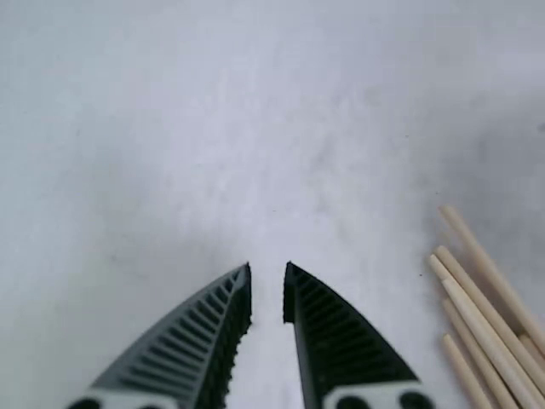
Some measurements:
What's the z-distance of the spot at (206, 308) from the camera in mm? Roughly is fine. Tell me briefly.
Depth: 109 millimeters.
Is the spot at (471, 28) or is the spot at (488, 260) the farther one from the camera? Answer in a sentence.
The spot at (471, 28) is farther.
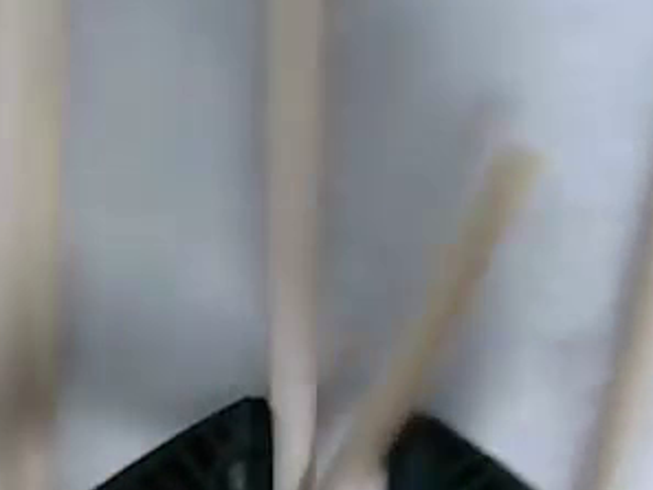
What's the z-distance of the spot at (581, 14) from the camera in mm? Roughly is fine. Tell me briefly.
Depth: 117 millimeters.
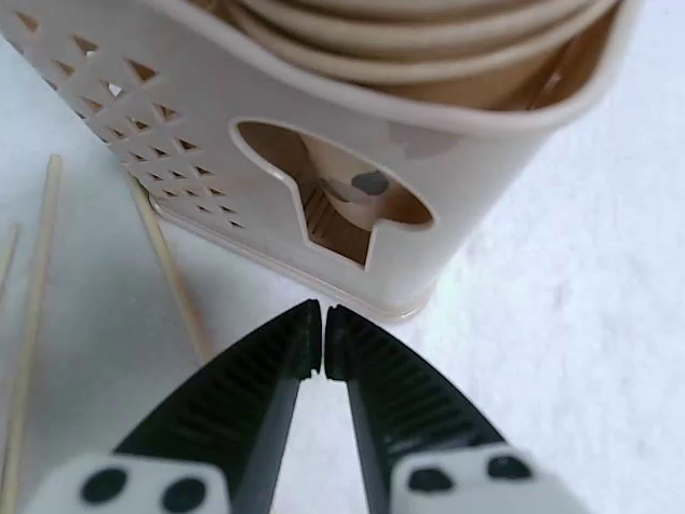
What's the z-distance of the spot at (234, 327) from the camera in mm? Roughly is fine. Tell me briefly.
Depth: 218 millimeters.
